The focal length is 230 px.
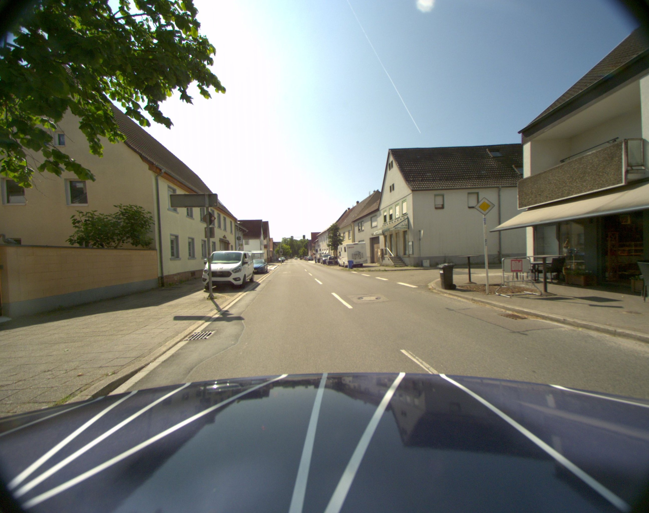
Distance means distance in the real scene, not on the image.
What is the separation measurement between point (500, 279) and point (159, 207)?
18.2 meters

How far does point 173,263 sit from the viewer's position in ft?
45.9

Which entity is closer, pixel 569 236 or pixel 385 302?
pixel 385 302

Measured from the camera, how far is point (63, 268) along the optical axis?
7.36 meters

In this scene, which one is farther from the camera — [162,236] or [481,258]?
[481,258]

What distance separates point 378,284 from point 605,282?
787 cm

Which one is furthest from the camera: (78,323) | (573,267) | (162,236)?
(162,236)

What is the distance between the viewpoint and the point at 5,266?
5925mm

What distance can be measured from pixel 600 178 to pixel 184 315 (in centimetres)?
1305

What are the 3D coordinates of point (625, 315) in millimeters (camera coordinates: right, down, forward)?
(6545, 1232, 4983)

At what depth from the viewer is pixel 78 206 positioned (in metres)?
11.8

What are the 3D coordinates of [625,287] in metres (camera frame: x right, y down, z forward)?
(9.74, 0.92, 7.40)

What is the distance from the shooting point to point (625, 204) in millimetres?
6019

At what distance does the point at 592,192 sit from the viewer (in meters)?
7.05

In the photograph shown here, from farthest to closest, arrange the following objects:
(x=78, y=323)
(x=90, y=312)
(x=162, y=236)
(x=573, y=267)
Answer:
(x=162, y=236) → (x=573, y=267) → (x=90, y=312) → (x=78, y=323)

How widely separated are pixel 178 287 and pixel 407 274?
14.9 meters

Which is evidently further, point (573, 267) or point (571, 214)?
point (573, 267)

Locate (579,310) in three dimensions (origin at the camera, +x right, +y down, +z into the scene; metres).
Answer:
(6.16, 1.24, 5.53)

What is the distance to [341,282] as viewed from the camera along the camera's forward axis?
1390cm

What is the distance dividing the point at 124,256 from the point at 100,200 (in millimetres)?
4384

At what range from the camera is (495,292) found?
7.80m

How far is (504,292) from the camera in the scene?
25.5 ft

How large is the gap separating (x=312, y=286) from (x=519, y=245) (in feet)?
63.5
